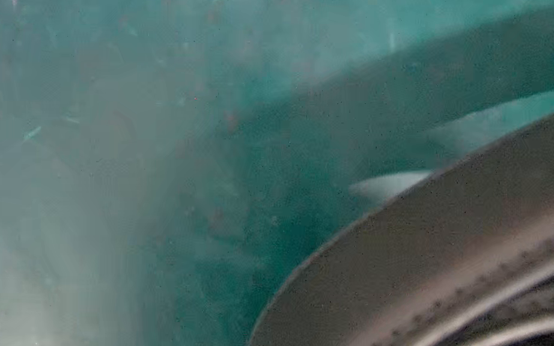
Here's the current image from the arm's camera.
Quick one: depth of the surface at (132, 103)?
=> I'd say 3.5 in.
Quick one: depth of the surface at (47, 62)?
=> I'd say 3.4 in.
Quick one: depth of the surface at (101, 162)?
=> I'd say 3.5 in.
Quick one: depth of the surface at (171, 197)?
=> I'd say 3.7 in.
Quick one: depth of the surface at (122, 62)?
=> I'd say 3.4 in.
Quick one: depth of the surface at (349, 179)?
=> I'd say 3.8 in.
